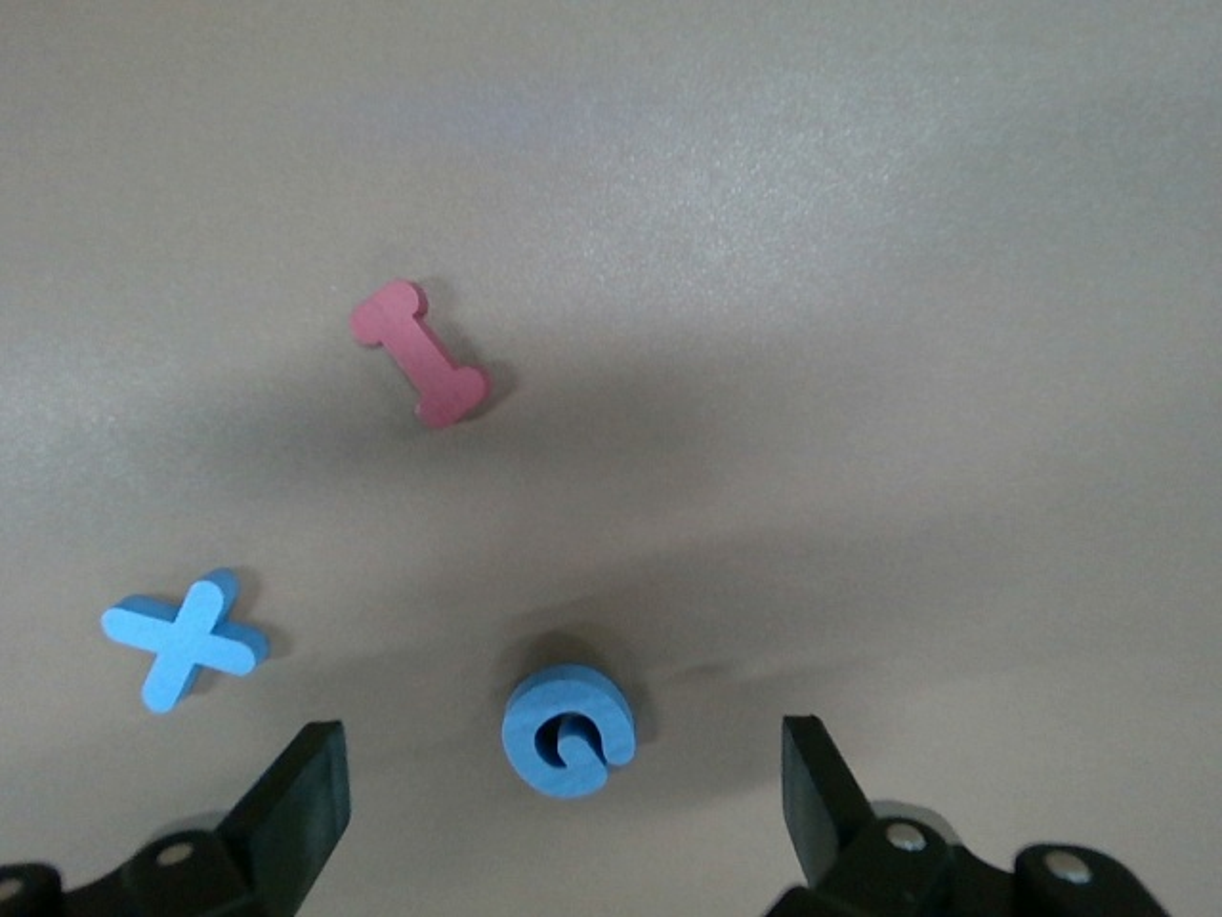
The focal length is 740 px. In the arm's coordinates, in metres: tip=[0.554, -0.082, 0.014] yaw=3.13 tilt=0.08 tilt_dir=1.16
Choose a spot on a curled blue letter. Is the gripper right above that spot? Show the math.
Curled blue letter: pixel (564, 730)
Going straight down, the gripper lands at: (568, 718)
Error right in the image ≈ -0.002 m
Error up in the image ≈ -0.005 m
Image right, in the arm's axes = (cos(yaw), sin(yaw)) = (cos(3.13), sin(3.13)) = (-1.000, 0.012)
Image up, in the arm's axes = (-sin(yaw), cos(yaw)) = (-0.012, -1.000)
Move = error right * image right + error up * image up = -0.002 * (-1.000, 0.012) + (-0.005) * (-0.012, -1.000) = (0.002, 0.005) m
New position = tip + move = (0.554, -0.082) + (0.002, 0.005) = (0.556, -0.077) m
Distance to move = sqrt(0.002^2 + 0.005^2) = 0.005 m
Lined up (within 0.02 m)? 0.005 < 0.02, so yes
